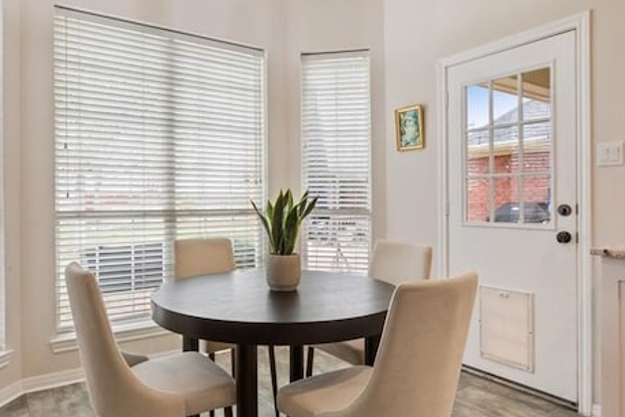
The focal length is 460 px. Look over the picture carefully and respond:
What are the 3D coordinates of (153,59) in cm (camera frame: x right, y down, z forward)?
(-112, -105, 310)

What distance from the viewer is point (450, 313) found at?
1.34 metres

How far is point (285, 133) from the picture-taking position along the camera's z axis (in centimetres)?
374

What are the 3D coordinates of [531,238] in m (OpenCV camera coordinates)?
(1.25, 0.17, 2.77)

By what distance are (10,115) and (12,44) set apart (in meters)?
0.42

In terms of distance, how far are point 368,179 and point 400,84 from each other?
2.51ft

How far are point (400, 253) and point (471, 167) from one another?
37.3 inches

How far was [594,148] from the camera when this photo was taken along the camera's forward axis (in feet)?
8.18

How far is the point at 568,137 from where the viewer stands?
8.53 feet

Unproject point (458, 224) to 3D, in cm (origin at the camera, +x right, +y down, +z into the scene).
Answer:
(96, 11, 315)

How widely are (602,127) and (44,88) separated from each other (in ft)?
10.2

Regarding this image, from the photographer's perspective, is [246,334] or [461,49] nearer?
[246,334]

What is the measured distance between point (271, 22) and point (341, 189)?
1462 millimetres

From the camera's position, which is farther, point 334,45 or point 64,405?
point 334,45

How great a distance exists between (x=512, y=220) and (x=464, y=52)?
113 centimetres

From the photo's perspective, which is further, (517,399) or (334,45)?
(334,45)

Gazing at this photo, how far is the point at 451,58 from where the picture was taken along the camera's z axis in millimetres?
3138

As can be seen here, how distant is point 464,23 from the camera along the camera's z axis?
3.08 m

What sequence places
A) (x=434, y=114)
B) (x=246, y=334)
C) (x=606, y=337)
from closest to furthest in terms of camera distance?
(x=246, y=334)
(x=606, y=337)
(x=434, y=114)

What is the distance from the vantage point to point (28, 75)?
8.41 ft

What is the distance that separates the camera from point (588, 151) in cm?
251

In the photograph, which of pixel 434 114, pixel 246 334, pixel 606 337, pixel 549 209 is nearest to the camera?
pixel 246 334

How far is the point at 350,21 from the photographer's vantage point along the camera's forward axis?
363 cm
